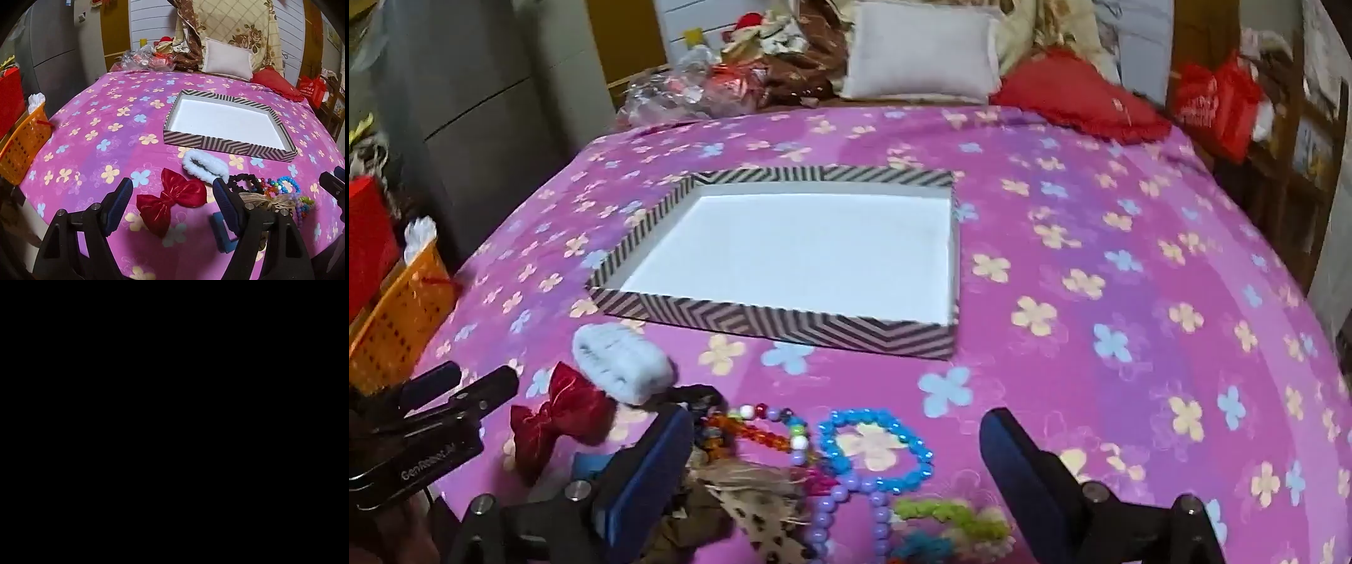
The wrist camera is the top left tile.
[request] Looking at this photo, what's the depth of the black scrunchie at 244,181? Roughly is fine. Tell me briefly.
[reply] Maybe 216 mm.
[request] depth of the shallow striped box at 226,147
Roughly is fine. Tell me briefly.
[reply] About 251 mm from the camera.
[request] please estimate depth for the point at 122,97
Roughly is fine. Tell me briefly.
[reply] It's 475 mm away.
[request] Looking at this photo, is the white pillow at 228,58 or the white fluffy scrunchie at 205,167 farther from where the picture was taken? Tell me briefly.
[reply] The white pillow is more distant.
